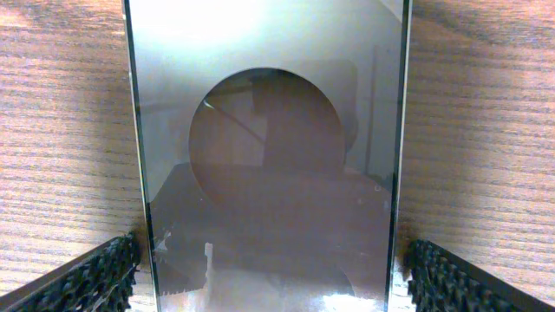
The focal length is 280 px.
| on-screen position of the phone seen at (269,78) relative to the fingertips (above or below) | above |
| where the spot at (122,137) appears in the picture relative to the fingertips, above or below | above |
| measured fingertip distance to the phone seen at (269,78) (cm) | 5.8 |
